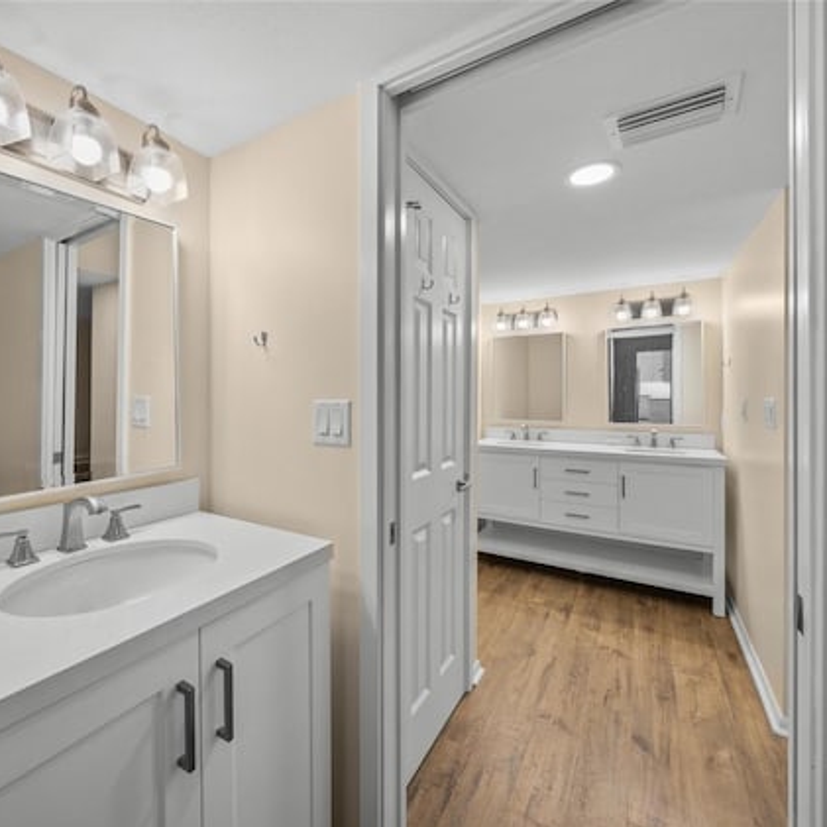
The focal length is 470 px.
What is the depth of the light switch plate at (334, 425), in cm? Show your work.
Opposite edges: (332, 398), (332, 446)
True size: about 13.3 cm
Apparent size = 446 - 398 = 48 px
Distance from the camera = focal length * true size / apparent size = 470 * 13.3 / 48 = 130.2 cm
